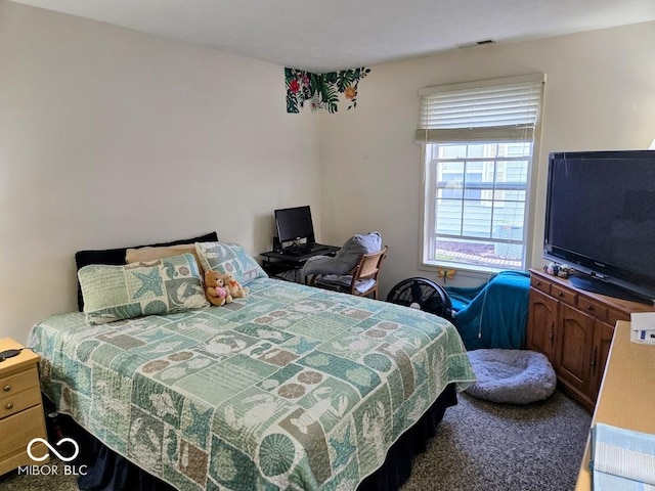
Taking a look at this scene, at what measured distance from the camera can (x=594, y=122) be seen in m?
3.13

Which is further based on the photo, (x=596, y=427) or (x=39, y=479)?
(x=39, y=479)

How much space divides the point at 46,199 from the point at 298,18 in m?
1.89

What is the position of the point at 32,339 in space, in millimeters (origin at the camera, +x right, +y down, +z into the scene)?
(-1759, 558, 2580)

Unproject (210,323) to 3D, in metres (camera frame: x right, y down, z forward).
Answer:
(-0.68, 0.45, 2.51)

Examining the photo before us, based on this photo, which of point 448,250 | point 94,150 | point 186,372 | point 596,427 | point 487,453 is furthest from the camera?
point 448,250

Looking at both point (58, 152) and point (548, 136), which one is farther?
point (548, 136)

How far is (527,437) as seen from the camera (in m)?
2.43

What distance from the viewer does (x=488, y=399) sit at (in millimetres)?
2770

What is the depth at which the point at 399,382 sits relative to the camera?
201 centimetres

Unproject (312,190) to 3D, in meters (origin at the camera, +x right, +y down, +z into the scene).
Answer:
(-0.16, -0.58, 4.59)

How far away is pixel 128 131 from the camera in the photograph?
2959 mm

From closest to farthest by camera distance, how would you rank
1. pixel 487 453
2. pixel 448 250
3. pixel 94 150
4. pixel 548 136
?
pixel 487 453, pixel 94 150, pixel 548 136, pixel 448 250

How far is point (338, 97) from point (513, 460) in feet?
11.4

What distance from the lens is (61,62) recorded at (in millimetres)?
2602

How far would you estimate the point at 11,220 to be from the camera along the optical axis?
2.49 meters

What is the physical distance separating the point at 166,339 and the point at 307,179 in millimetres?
2589

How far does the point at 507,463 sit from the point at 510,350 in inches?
45.0

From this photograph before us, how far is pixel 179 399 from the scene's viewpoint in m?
1.76

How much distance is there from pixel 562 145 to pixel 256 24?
2.39m

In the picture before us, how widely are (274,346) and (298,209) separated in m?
2.22

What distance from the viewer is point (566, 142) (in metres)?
3.26

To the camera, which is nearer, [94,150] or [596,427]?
[596,427]
